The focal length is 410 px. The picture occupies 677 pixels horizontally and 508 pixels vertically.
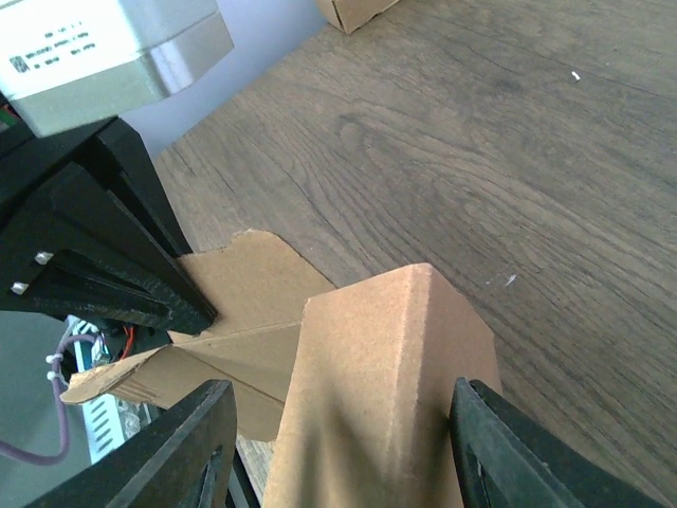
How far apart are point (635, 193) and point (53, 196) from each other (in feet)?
1.253

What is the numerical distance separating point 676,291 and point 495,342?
4.88 inches

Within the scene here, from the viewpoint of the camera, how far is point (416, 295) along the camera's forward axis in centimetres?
9.9

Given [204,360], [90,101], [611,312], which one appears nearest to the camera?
[90,101]

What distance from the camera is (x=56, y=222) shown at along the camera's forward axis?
0.114m

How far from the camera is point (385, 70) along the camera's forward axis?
0.525 meters

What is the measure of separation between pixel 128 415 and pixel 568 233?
0.430 metres

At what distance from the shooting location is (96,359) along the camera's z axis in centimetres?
44.4

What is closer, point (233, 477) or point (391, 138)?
point (233, 477)

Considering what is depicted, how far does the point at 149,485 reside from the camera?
59 mm

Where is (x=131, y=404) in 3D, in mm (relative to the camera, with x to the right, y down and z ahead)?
(-202, 149, 403)

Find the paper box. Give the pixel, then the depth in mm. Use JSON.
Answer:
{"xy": [391, 361], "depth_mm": 92}

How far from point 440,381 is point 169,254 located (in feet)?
0.354

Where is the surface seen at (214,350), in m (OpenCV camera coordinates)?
(-0.055, 0.044, 0.186)

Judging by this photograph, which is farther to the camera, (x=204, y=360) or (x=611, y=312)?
(x=611, y=312)

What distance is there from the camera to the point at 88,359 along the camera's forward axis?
0.463 m

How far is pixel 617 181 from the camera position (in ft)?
1.099

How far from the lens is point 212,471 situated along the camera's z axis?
0.085 meters
